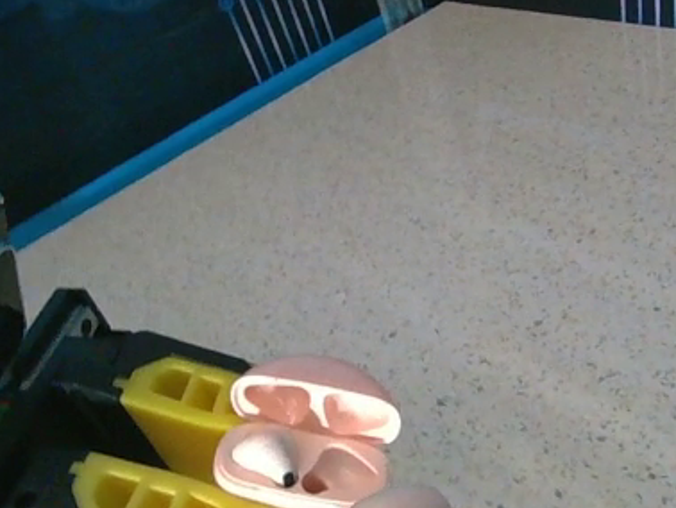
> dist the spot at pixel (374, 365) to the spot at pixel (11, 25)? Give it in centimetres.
That's roughly 51.8 cm.
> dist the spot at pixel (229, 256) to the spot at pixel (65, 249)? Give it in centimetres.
That's roughly 19.0 cm.
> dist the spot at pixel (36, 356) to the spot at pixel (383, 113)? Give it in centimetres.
That's roughly 48.8 cm.
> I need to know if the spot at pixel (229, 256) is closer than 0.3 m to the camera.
No.
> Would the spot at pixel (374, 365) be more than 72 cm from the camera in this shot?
No.
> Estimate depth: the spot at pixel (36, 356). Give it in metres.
0.217 m, roughly.
